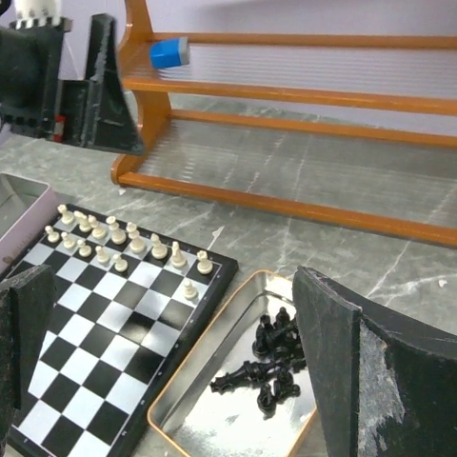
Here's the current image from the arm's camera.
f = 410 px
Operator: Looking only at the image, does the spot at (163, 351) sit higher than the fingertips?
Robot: no
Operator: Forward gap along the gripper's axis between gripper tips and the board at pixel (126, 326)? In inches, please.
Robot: 5.1 in
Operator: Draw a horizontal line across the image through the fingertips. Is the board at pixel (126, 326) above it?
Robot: no
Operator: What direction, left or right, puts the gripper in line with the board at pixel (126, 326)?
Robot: left
